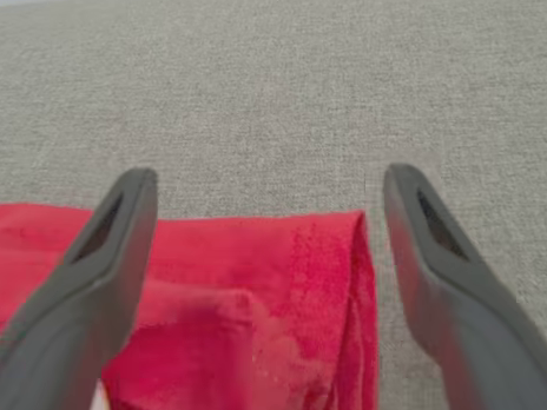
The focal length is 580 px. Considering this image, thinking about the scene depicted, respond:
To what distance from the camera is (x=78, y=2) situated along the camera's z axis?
37.3cm

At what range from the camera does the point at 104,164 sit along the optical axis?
0.229 m

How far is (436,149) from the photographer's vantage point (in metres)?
0.205

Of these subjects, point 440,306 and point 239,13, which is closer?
point 440,306

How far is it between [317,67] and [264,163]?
0.212 ft

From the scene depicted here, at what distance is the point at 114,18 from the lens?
1.104 feet

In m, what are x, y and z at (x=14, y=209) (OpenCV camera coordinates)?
(-0.095, 0.001, 0.213)

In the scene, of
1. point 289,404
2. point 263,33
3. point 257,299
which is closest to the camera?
point 289,404

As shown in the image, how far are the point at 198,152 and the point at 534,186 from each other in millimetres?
122

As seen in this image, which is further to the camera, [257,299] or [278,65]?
[278,65]

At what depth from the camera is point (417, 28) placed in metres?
0.266

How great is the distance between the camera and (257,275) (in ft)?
0.569

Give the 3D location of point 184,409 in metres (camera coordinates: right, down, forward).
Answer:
(-0.023, 0.052, 0.152)

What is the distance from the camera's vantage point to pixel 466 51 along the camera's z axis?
0.246 m

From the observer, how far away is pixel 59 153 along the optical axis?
0.239m

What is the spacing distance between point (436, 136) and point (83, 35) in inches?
8.42

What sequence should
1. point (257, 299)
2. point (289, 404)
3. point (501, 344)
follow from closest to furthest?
point (501, 344)
point (289, 404)
point (257, 299)

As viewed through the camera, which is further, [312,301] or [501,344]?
[312,301]

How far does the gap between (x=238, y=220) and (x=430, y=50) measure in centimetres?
12.4

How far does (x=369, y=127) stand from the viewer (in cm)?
21.8

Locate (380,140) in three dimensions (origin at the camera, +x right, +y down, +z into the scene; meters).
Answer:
(0.040, -0.024, 0.213)

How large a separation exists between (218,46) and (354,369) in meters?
0.185
